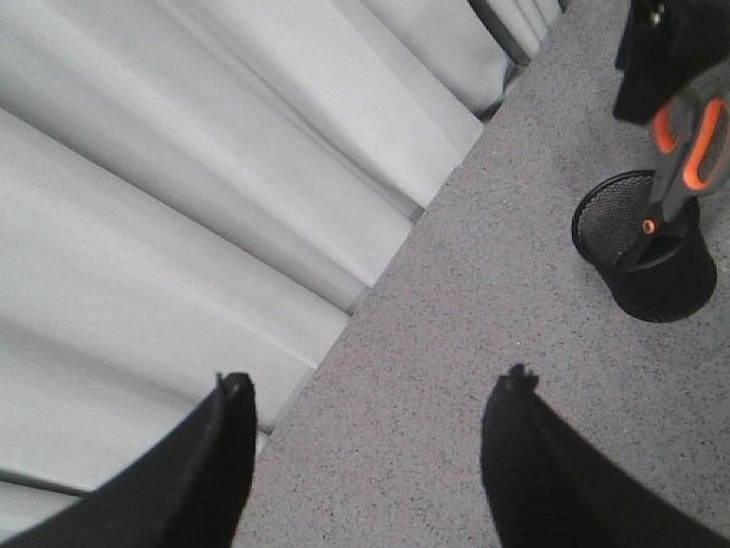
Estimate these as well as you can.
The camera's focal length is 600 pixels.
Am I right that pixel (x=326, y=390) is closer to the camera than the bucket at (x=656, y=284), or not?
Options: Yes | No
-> No
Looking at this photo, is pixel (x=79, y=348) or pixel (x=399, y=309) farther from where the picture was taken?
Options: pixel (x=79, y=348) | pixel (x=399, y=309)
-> pixel (x=399, y=309)
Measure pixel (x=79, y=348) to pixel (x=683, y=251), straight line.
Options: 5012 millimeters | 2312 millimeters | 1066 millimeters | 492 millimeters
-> 492 millimeters
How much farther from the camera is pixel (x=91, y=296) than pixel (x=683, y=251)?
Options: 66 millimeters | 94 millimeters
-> 94 millimeters
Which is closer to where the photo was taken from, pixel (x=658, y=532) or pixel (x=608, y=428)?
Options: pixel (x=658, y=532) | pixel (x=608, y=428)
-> pixel (x=658, y=532)
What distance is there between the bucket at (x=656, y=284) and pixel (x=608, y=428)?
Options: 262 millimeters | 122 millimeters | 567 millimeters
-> 122 millimeters
